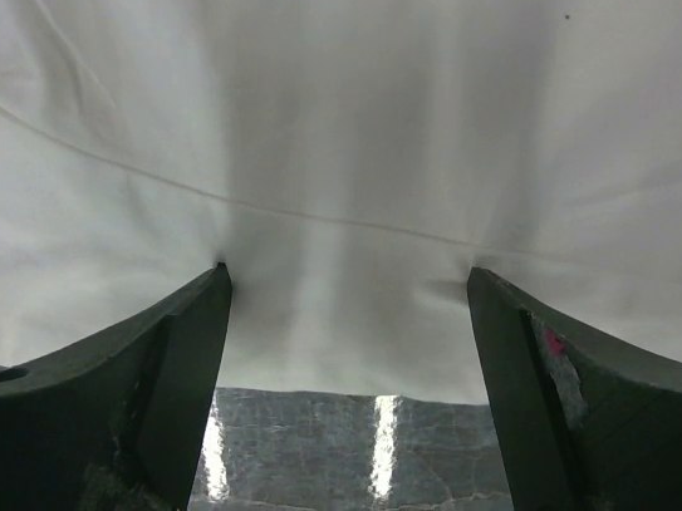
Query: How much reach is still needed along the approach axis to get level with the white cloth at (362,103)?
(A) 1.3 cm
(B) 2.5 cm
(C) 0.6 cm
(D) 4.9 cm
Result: B
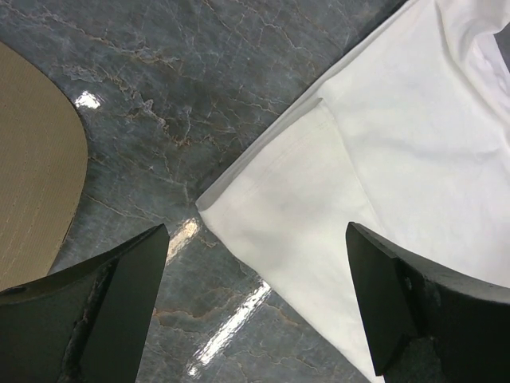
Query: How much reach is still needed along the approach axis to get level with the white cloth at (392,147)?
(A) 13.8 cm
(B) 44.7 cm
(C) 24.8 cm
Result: A
